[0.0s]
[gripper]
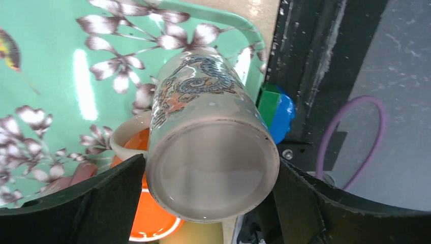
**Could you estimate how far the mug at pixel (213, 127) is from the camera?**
I'd say 4.1 inches.

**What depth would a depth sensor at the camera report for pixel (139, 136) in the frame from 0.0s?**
9.1 inches from the camera.

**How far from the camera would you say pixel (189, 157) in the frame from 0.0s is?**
Looks like 4.3 inches.

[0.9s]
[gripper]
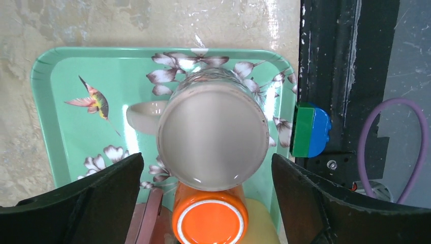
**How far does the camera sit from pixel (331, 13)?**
Roughly 9.9 inches.

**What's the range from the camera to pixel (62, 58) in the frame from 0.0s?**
Close to 8.1 inches.

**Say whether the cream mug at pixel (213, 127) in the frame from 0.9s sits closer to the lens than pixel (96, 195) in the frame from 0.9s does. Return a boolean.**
False

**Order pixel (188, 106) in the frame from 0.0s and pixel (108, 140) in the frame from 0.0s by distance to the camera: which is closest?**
Pixel (188, 106) in the frame from 0.0s sits closer.

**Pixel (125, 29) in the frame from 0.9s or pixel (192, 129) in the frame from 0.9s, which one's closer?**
Pixel (192, 129) in the frame from 0.9s, it seems.

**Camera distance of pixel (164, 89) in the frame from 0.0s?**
Looks like 6.1 inches.

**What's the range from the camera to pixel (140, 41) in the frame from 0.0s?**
It's 8.2 inches away.

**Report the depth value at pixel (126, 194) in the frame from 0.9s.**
It's about 4.7 inches away.

